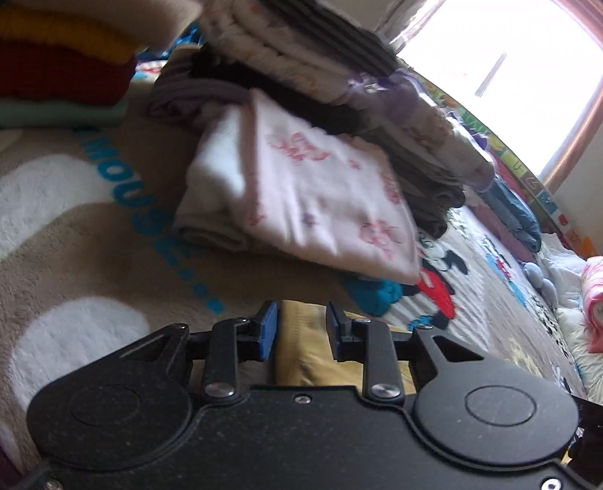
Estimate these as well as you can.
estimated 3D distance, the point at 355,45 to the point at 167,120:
23 cm
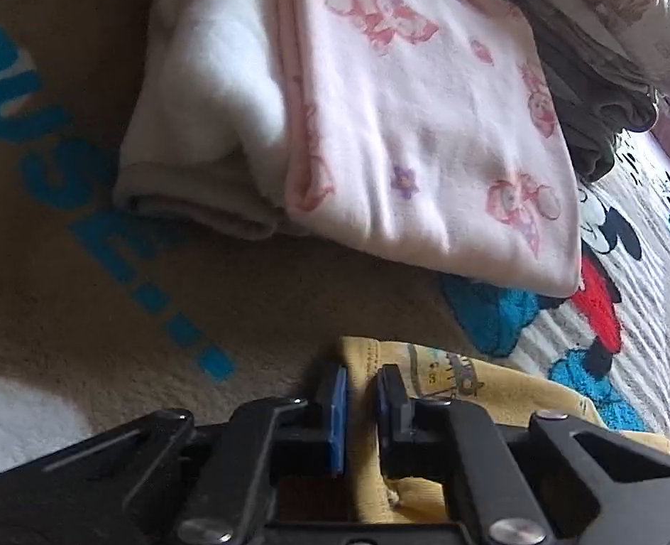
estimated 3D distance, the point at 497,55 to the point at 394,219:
13 cm
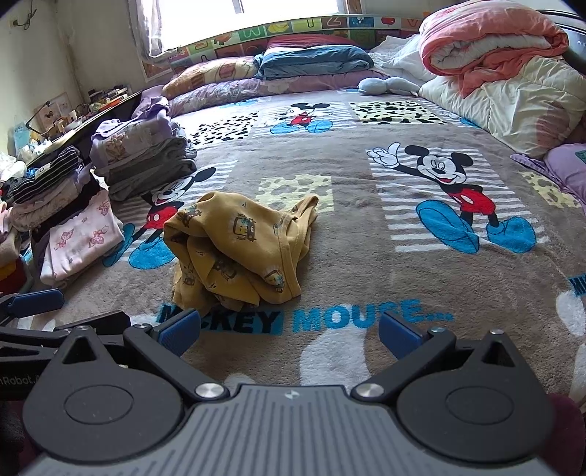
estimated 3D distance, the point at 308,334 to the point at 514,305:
26 cm
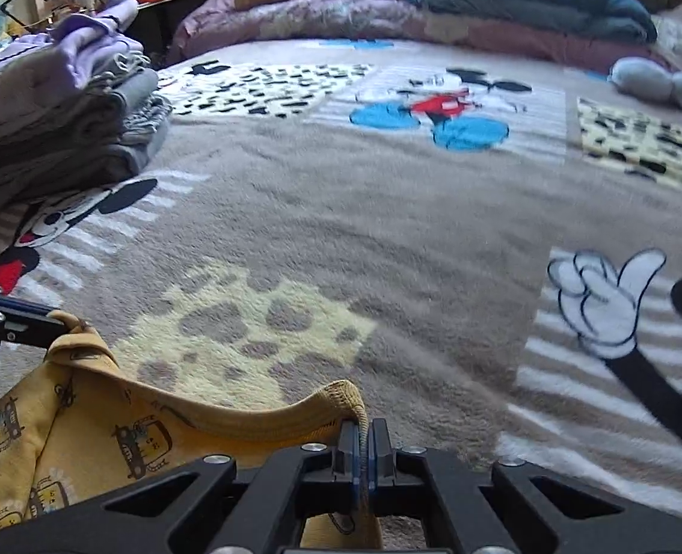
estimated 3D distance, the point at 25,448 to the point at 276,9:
126 cm
